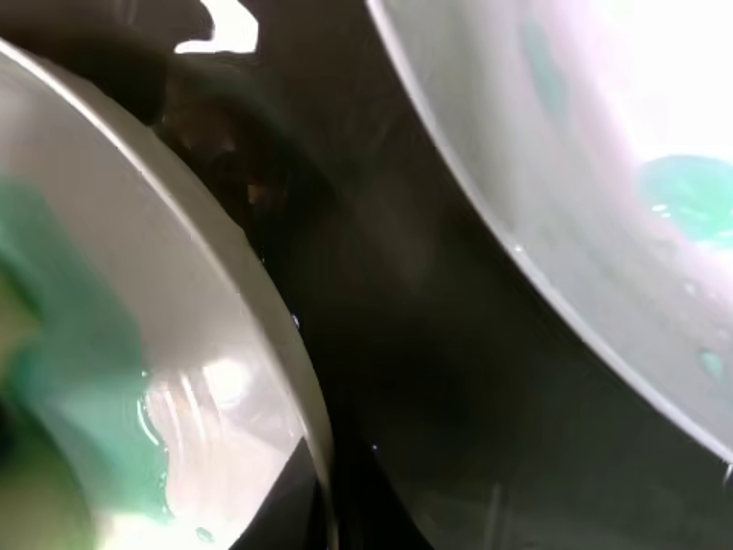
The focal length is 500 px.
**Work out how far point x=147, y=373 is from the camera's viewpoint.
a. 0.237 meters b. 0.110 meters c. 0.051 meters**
b

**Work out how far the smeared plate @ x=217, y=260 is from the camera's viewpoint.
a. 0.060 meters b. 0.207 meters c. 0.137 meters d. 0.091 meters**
d

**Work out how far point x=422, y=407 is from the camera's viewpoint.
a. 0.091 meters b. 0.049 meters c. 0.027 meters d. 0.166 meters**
a

